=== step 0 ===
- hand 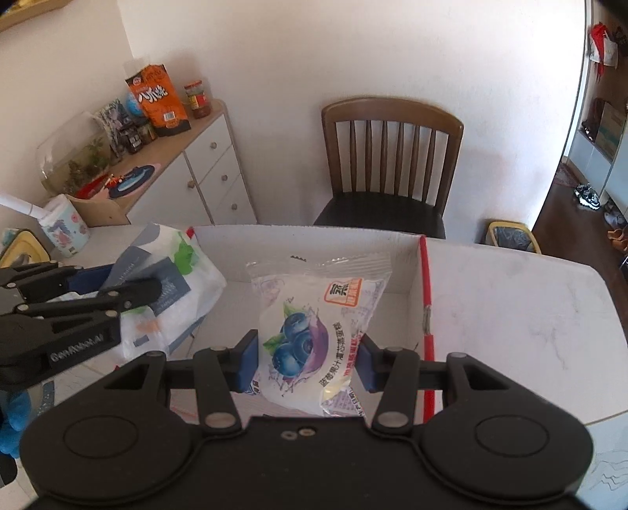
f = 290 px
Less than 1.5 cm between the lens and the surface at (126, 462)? No
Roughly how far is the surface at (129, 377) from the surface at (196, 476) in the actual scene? 5.0 cm
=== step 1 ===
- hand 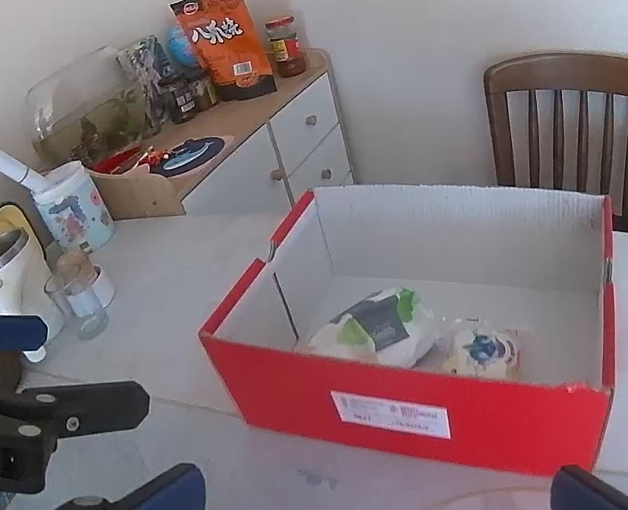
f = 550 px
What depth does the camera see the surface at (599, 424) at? 25.4 cm
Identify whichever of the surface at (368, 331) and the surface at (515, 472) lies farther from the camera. The surface at (368, 331)
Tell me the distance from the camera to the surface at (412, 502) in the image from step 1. 31.5 cm
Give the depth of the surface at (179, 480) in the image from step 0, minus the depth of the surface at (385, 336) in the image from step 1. -36.0 cm
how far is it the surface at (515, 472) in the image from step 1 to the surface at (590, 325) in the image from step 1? 15.8 cm
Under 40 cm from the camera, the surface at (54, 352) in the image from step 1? No
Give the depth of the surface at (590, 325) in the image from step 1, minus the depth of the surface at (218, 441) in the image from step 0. 34.9 cm
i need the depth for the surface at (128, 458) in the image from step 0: 3.7 cm
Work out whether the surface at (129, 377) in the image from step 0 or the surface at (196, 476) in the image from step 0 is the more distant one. The surface at (129, 377) in the image from step 0
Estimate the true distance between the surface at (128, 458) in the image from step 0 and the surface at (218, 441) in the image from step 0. 1.9 cm
